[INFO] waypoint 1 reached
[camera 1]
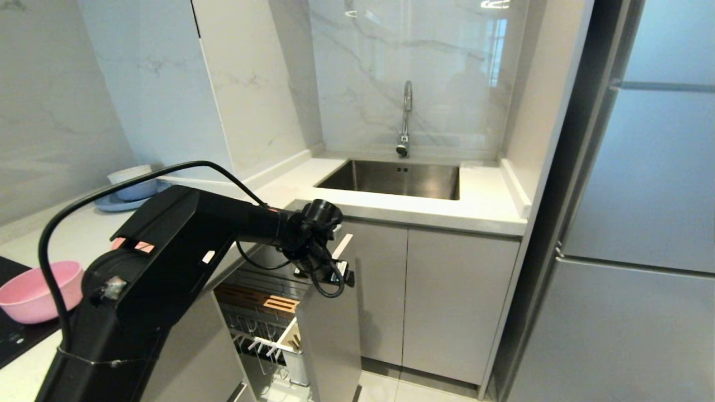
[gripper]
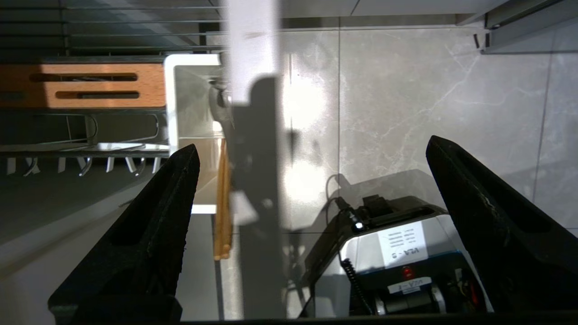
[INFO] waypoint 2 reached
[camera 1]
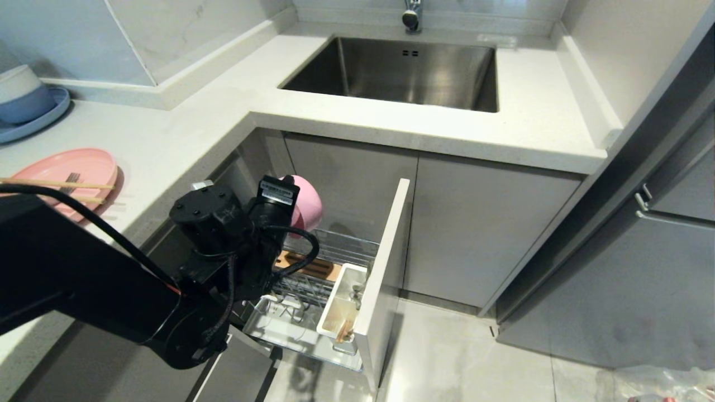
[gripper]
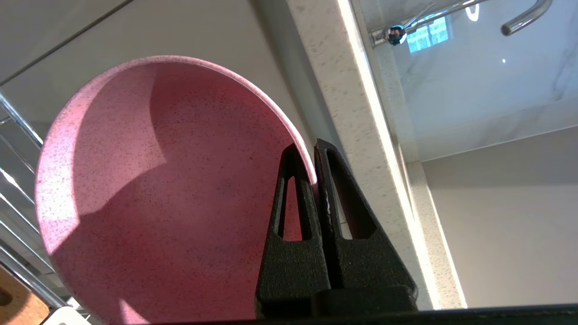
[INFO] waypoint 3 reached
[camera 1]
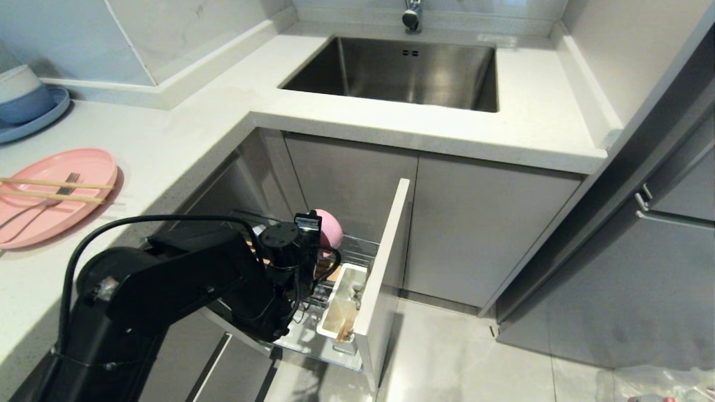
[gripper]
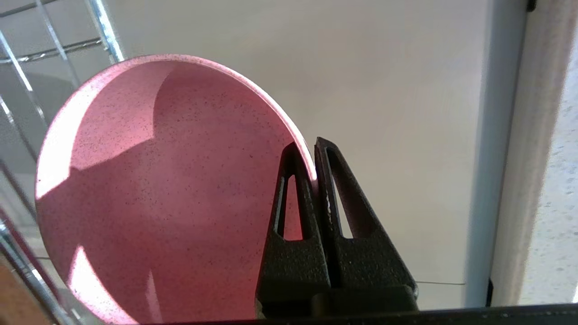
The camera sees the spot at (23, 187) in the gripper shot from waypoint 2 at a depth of 44 cm.
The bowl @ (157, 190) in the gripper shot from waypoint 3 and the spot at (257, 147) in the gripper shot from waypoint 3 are 7 cm apart.
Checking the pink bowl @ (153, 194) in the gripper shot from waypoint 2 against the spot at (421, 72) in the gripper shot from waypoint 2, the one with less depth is the pink bowl @ (153, 194) in the gripper shot from waypoint 2.
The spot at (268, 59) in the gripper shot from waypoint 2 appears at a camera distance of 27 cm.
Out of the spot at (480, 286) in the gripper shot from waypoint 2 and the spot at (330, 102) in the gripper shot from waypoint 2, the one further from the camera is the spot at (480, 286) in the gripper shot from waypoint 2.
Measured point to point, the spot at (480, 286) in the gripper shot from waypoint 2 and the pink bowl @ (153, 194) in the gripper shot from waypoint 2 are 58 cm apart.
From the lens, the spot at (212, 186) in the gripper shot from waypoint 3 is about 17 cm away.
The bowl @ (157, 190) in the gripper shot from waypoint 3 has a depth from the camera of 17 cm.
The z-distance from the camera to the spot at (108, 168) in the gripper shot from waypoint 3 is 16 cm.
